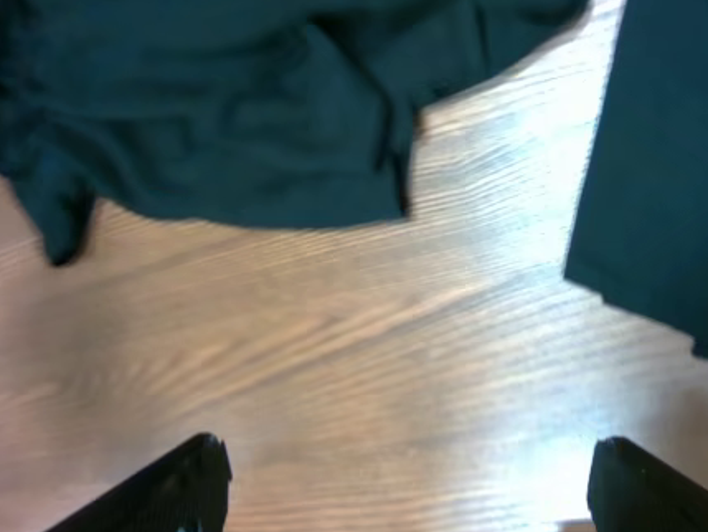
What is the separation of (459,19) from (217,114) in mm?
220

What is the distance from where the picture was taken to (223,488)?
0.099 metres

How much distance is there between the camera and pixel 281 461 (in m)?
0.492

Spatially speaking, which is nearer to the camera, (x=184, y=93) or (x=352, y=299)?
(x=352, y=299)

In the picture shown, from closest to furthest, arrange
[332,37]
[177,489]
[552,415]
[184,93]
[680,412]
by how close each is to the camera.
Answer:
[177,489] < [680,412] < [552,415] < [332,37] < [184,93]

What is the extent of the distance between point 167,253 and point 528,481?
0.377 metres

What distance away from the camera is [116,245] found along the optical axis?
55.8 cm

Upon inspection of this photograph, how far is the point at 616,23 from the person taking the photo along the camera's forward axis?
32.2cm

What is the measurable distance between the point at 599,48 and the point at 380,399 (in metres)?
0.302

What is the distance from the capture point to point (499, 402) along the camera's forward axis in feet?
1.269

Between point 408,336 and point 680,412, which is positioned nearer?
point 680,412

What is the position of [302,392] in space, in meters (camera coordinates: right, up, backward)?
(-0.043, -0.110, -0.471)

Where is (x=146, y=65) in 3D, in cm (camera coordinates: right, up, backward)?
(-18.2, 17.7, -49.2)

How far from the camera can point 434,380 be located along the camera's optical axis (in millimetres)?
410

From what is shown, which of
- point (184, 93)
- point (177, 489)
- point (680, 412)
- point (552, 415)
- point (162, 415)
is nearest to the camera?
point (177, 489)

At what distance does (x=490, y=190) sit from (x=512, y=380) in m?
0.138

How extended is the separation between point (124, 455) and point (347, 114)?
434 mm

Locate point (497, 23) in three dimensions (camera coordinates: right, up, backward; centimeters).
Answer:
(9.7, 16.3, -35.2)

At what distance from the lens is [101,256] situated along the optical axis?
57.0cm

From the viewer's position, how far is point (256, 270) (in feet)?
1.571

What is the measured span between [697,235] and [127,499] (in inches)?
13.43

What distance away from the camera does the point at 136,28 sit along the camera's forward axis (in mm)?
490

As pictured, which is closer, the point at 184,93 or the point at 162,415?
the point at 184,93
